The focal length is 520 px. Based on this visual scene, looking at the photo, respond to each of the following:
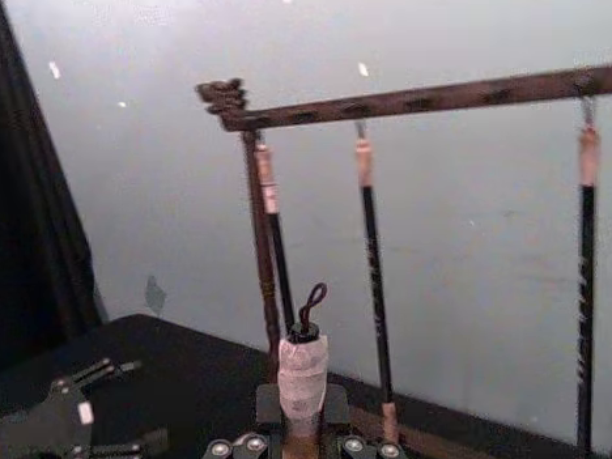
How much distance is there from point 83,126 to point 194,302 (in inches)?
14.34

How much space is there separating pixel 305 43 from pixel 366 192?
27.6cm

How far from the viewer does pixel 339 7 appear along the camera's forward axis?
0.498 metres

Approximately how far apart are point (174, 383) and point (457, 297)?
39.7cm

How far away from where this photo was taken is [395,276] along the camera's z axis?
0.559 metres

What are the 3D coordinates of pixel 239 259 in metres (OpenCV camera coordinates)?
(-0.093, 0.042, 0.716)

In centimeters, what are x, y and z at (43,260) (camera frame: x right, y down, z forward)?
(-50.3, 6.0, 95.8)

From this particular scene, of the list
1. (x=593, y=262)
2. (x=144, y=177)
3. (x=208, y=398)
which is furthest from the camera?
(x=144, y=177)

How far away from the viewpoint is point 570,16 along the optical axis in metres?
0.387

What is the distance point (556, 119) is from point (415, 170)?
132mm

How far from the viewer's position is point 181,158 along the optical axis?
28.67 inches

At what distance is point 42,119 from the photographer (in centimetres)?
94.1

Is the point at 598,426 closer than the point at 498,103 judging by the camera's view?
No

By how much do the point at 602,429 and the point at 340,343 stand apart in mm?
284

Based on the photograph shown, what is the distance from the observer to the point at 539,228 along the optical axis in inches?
17.70

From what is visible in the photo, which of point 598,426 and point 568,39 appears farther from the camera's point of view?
point 598,426

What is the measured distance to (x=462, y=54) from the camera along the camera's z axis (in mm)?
443

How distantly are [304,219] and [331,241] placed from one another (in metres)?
0.044

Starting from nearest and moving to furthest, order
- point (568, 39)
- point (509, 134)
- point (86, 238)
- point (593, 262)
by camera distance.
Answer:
point (593, 262)
point (568, 39)
point (509, 134)
point (86, 238)

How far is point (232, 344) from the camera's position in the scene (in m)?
0.779

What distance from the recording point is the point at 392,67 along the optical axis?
48.5cm

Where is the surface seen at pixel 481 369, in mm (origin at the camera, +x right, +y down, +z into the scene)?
(178, 142, 529)

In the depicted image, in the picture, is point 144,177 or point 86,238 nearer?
point 144,177
